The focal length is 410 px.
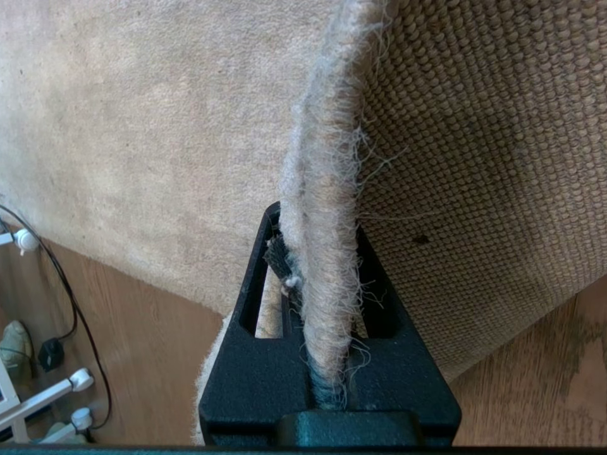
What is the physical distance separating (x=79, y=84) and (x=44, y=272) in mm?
557

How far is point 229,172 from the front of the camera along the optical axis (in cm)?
43.3

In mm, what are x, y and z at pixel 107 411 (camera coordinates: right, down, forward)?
(-458, 432, 905)

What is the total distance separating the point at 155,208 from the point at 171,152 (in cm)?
9.2

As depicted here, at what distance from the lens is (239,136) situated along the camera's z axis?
40.8cm

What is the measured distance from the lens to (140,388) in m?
0.751

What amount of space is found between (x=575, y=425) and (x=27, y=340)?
137.3 centimetres

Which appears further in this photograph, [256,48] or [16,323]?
[16,323]

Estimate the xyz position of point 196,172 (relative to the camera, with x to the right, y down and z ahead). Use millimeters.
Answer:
(-124, -63, 465)

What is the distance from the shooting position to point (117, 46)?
1.610 ft

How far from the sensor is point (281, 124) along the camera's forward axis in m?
0.373

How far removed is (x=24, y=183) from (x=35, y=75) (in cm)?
27.4

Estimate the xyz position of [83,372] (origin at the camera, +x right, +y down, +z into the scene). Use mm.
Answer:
(-514, 340, 902)

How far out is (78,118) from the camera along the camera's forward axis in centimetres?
60.4

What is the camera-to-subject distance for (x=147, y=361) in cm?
69.6

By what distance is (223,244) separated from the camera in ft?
1.538

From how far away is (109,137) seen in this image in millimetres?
562

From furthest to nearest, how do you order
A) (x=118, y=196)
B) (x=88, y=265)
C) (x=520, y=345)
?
(x=88, y=265) → (x=118, y=196) → (x=520, y=345)

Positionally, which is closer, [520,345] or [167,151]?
[520,345]

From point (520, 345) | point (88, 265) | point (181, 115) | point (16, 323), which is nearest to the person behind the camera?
point (520, 345)

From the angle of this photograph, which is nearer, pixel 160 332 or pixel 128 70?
pixel 128 70

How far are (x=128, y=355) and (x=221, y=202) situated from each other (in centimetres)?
46.5

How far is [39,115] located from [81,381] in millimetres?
595
